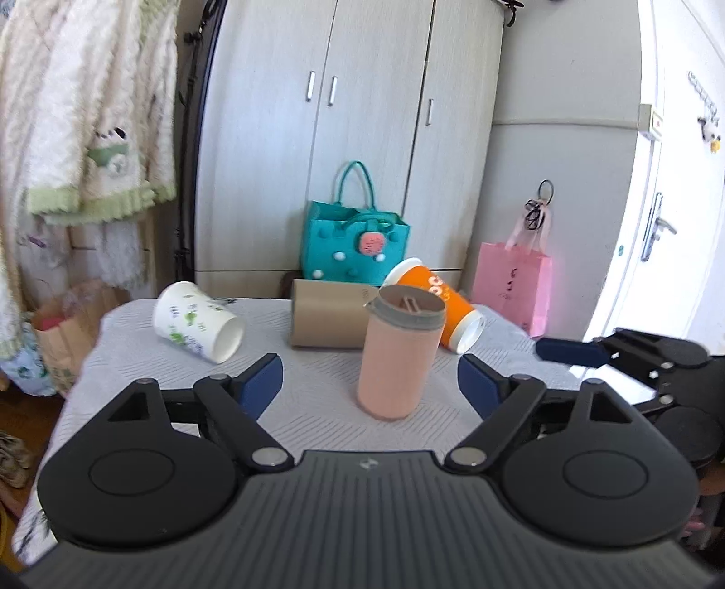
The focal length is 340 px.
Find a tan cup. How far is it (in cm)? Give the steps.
Position in the image: (331, 320)
Endpoints: (332, 348), (335, 281)
Size in pixels = √((335 - 332)² + (348 - 281)²) = 67 px
True size ≈ 7.5 cm
Depth = focal length · true size / size in pixels = 340 · 7.5 / 67 = 38.1 cm
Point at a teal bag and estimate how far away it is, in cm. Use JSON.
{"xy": [356, 247], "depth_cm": 93.7}
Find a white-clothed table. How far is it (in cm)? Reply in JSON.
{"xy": [150, 335], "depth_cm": 32.8}
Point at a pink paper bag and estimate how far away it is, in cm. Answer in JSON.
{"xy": [512, 286], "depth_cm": 104.5}
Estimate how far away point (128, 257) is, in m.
0.845
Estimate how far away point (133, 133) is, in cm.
54.0
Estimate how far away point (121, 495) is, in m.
0.039
